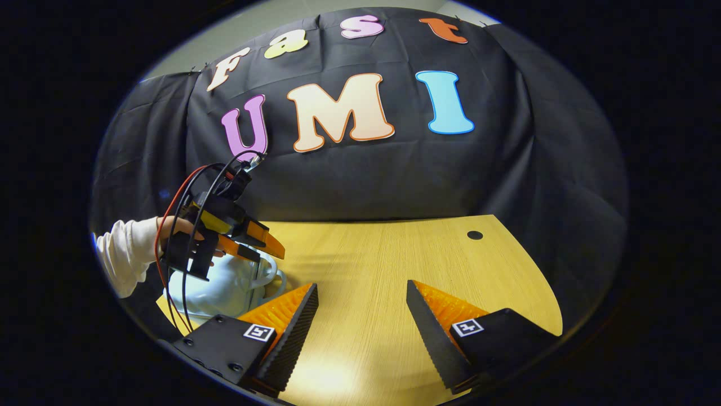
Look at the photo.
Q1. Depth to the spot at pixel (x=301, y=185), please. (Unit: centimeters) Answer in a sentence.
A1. From where the picture was taken, the spot at pixel (x=301, y=185) is about 73.3 centimetres away.

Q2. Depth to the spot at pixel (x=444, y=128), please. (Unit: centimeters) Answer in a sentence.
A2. From where the picture was taken, the spot at pixel (x=444, y=128) is about 54.5 centimetres away.

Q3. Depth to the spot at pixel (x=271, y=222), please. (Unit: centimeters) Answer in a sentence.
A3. From where the picture was taken, the spot at pixel (x=271, y=222) is about 84.7 centimetres away.

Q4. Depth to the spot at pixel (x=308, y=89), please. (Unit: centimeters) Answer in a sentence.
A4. From where the picture was taken, the spot at pixel (x=308, y=89) is about 54.8 centimetres away.

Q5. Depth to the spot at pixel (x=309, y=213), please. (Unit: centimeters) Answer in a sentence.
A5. From where the picture was taken, the spot at pixel (x=309, y=213) is about 79.7 centimetres away.

